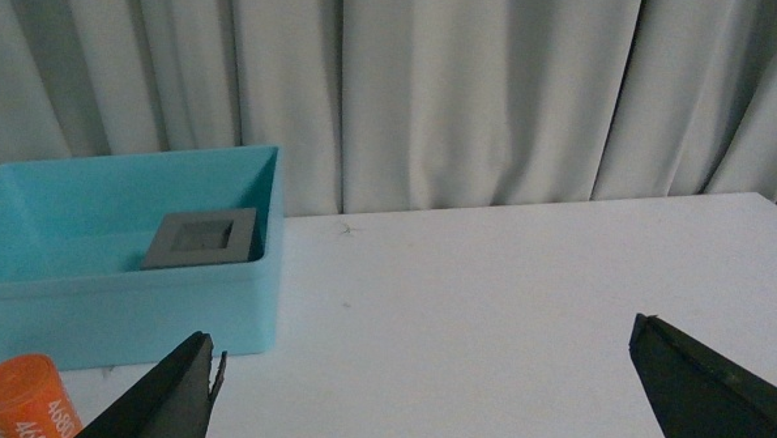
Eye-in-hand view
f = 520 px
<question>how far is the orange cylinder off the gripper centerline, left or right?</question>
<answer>Left 22.2 cm.</answer>
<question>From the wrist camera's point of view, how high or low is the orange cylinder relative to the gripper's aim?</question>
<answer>Down 19.0 cm.</answer>
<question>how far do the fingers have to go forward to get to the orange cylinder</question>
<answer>Approx. 14.9 cm.</answer>
